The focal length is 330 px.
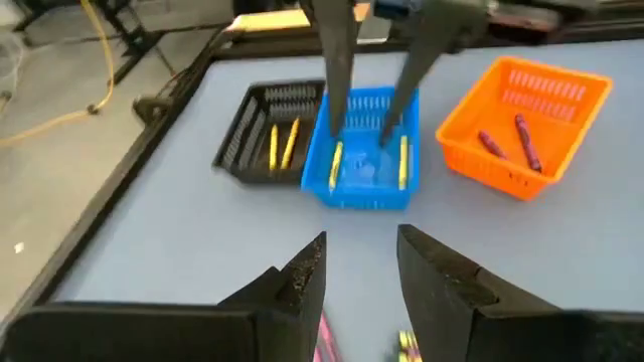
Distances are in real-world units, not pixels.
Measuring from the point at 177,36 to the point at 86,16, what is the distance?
59.88 inches

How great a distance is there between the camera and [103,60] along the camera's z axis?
2656 millimetres

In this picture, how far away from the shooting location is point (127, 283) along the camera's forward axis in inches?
14.38

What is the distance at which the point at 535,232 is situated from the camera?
30.4cm

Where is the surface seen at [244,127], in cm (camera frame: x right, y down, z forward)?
(-10.7, -7.5, 43.0)

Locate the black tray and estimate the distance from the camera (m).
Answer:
(264,142), 0.455 m

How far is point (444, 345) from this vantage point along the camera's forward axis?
0.230 feet

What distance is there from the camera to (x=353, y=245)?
33.6cm

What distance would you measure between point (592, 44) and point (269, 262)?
50.6 cm

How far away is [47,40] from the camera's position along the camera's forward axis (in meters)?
3.19

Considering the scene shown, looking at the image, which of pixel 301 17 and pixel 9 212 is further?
pixel 9 212

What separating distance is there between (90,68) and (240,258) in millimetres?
3082

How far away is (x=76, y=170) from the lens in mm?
1865

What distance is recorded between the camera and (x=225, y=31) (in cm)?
65.1

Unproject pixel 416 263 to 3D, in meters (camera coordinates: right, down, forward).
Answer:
(0.023, 0.021, 0.084)

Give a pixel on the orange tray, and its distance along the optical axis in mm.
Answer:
[523, 125], 370 mm

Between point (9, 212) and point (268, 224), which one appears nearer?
point (268, 224)

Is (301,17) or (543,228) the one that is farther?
(301,17)

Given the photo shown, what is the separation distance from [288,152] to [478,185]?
0.23 meters
